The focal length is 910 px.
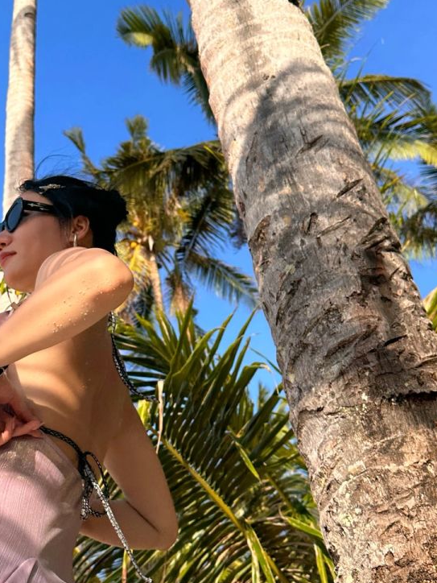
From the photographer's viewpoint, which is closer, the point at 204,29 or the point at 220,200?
the point at 204,29

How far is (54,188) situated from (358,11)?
687 inches

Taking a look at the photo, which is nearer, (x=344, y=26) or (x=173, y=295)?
(x=344, y=26)

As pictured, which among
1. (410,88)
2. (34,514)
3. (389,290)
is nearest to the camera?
(34,514)

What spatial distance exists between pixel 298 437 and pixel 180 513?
2368mm

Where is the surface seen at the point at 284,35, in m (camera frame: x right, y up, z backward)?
(0.15, 0.58, -2.09)

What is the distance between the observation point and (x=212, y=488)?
3.96 meters

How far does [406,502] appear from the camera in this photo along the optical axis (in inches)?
55.8

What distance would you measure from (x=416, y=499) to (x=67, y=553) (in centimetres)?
55

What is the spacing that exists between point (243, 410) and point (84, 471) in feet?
9.29

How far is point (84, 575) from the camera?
4135 mm

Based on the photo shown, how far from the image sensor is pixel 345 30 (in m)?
18.0

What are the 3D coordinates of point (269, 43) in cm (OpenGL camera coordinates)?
(11, 56, -207)

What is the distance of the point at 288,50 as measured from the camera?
205cm

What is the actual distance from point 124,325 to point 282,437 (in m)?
0.91

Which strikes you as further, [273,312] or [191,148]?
[191,148]

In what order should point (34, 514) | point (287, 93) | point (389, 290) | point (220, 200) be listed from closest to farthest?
point (34, 514) → point (389, 290) → point (287, 93) → point (220, 200)

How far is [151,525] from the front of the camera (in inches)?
67.7

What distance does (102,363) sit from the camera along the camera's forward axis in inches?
63.4

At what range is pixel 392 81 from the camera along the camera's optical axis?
57.6ft

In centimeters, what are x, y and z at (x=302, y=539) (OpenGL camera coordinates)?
(36, -107, -396)

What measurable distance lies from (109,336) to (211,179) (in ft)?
62.2

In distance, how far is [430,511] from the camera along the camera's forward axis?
1.40 m
